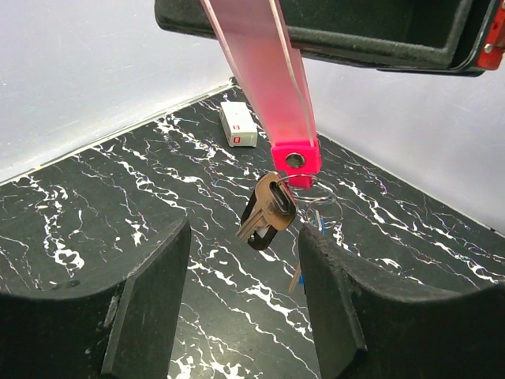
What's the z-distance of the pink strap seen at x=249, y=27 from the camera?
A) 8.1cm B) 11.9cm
A

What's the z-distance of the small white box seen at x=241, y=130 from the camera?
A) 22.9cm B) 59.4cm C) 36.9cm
B

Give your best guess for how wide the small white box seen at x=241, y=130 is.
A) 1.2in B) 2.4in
B

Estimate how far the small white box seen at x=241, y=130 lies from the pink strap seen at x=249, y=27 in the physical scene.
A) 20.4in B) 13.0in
A

